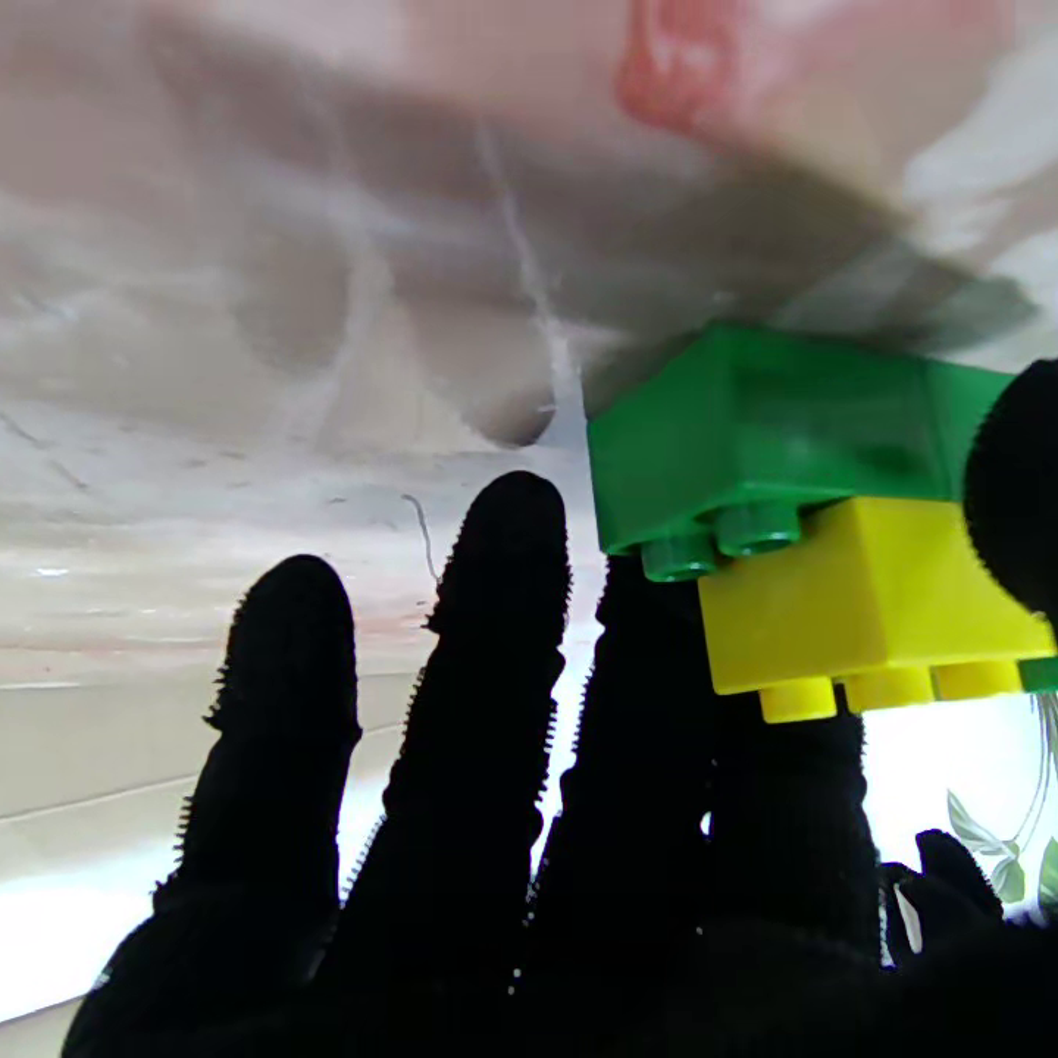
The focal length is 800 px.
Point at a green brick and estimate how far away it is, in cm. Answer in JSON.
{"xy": [779, 423], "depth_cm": 8.7}
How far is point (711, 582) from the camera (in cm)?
10.1
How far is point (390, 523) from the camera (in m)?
0.166
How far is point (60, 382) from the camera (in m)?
0.091
